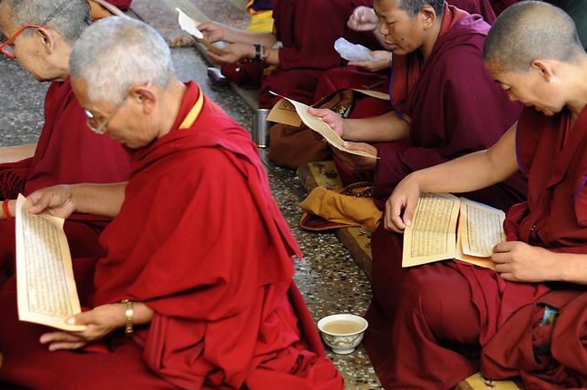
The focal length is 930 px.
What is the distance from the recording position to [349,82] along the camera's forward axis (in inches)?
191

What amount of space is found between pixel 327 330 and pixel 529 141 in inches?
37.9

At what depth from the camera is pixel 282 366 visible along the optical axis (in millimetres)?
2742

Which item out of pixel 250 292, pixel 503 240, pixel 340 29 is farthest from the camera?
pixel 340 29

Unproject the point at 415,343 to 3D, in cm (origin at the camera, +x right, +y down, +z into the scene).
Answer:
(40, 49, 308)

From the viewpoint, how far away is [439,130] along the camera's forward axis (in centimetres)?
386

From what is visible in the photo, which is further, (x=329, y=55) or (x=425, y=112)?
(x=329, y=55)

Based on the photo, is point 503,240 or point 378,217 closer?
point 503,240

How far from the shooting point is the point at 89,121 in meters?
2.61

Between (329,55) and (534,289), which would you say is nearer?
(534,289)

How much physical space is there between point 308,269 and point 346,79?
4.44 feet

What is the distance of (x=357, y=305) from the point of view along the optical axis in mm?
3623

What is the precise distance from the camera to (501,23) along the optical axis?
2927mm

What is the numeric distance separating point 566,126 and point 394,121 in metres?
1.40

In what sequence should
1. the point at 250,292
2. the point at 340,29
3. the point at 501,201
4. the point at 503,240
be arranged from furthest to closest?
1. the point at 340,29
2. the point at 501,201
3. the point at 503,240
4. the point at 250,292

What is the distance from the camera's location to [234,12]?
25.4 feet

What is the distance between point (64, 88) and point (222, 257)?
1146 millimetres

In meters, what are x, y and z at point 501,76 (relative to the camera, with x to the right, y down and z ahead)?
(0.66, -0.37, 2.92)

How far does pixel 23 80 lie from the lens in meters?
6.29

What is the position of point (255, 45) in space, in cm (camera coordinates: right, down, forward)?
(-22, -86, 539)

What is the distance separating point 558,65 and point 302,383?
49.2 inches

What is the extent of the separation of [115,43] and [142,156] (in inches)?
13.7

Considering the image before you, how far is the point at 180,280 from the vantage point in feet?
8.48
